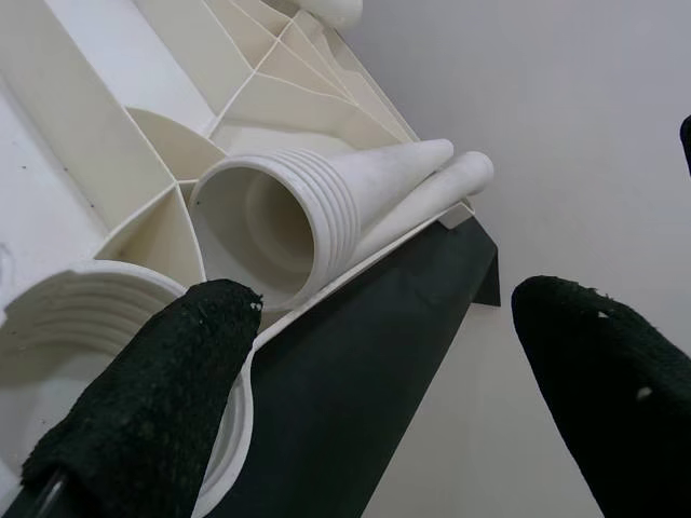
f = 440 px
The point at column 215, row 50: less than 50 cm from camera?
Yes
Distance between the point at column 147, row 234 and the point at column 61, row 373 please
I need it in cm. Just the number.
5.0
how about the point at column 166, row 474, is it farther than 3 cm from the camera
Yes
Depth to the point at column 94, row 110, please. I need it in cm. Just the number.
14.6
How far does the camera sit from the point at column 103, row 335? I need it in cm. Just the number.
11.6
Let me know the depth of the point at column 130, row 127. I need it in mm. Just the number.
142
